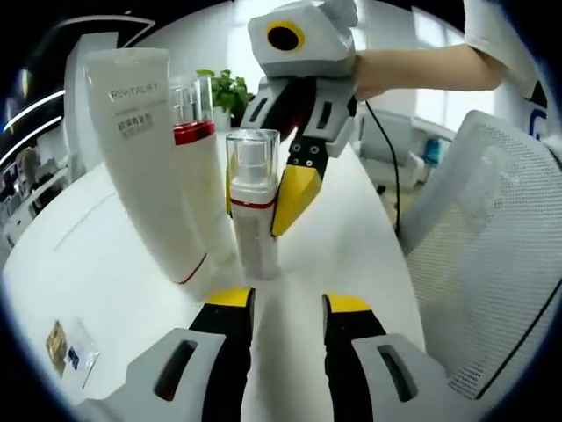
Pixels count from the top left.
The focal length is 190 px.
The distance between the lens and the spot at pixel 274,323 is 13 cm.
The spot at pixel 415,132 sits 184 cm from the camera.
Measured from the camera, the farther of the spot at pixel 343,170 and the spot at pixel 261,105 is the spot at pixel 343,170.
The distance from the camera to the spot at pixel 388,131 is 140 cm.
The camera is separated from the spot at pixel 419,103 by 166 cm.
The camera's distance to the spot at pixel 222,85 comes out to 71 cm.
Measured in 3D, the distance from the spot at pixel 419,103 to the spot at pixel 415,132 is 43 cm.
